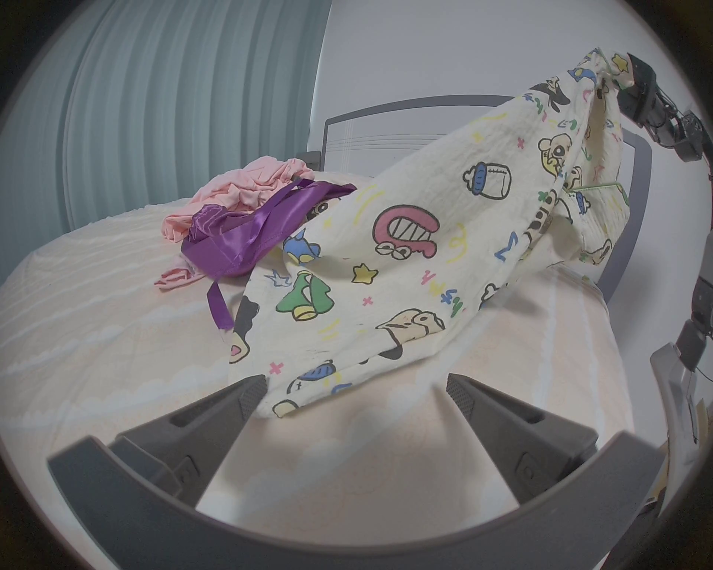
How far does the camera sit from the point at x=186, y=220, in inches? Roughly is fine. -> 10 inches.
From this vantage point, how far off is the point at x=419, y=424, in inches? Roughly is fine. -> 4 inches.
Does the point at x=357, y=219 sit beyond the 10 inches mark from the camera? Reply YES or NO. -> NO.
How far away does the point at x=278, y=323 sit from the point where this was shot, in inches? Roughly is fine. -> 5 inches.
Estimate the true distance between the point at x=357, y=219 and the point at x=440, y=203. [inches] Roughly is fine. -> 2 inches.
